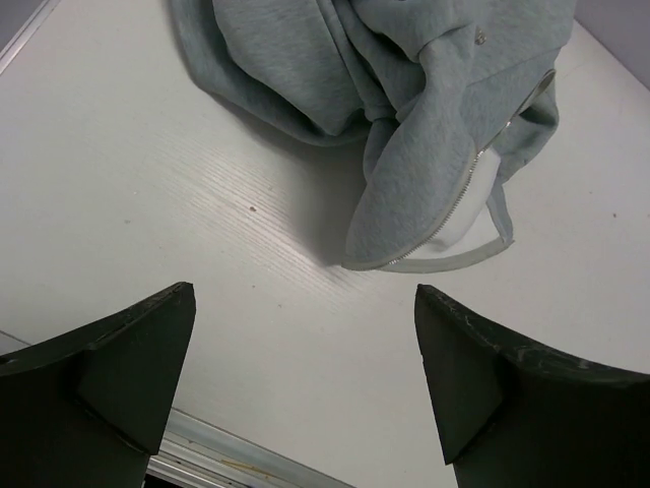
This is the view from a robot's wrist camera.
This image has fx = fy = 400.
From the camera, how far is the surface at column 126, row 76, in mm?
382mm

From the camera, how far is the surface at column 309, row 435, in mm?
420mm

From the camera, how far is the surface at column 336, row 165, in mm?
445mm

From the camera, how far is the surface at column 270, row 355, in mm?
412mm

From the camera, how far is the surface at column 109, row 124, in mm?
376mm

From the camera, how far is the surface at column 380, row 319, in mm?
452mm

